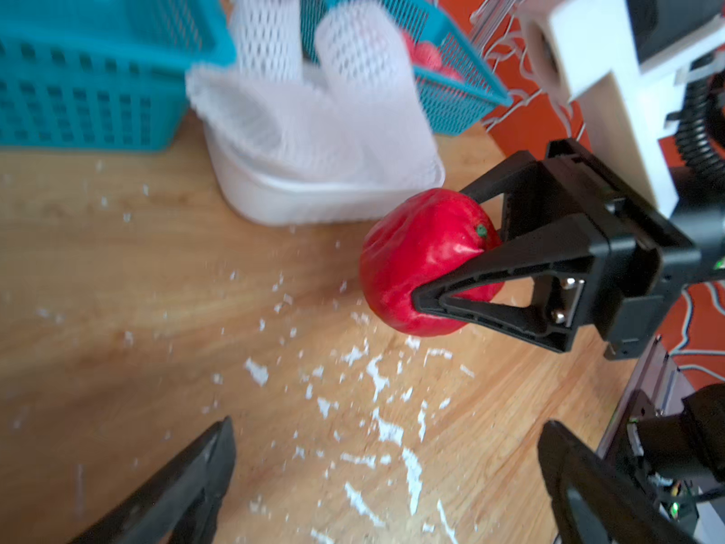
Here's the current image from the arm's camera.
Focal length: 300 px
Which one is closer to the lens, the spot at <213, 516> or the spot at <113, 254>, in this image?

the spot at <213, 516>

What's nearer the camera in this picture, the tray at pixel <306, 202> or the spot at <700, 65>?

the spot at <700, 65>

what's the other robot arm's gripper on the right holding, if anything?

it's holding a shiny red, round thing that looks like a fruit or vegetable.

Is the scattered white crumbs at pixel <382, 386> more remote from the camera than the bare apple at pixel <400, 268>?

yes

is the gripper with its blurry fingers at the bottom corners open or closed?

it's open, with its fingers spread wide apart.

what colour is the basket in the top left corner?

it's a turquoise blue.

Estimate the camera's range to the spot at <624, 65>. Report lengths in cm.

10.4 centimeters

